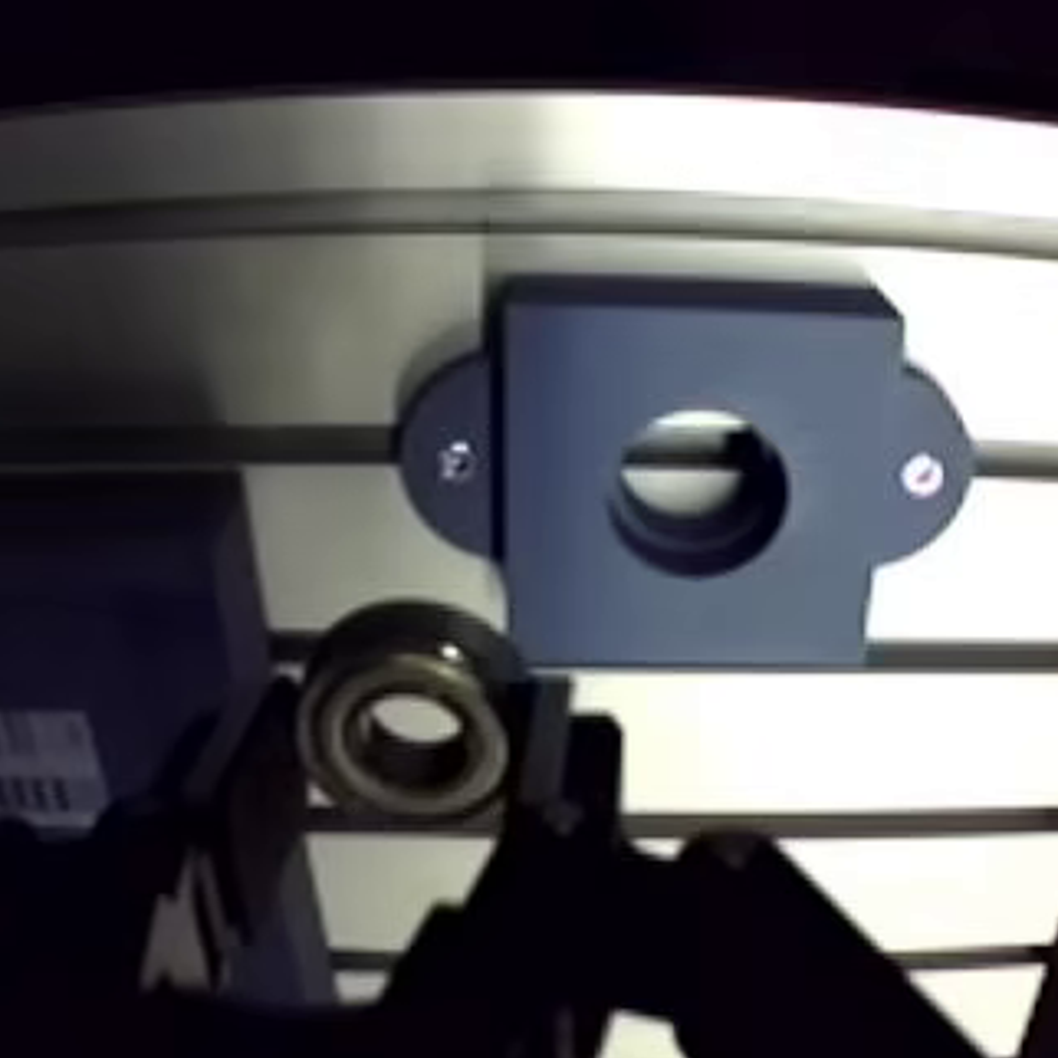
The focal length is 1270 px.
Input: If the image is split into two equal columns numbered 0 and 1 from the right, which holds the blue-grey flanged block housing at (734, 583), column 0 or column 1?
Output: Column 0
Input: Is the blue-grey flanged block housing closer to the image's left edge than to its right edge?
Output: No
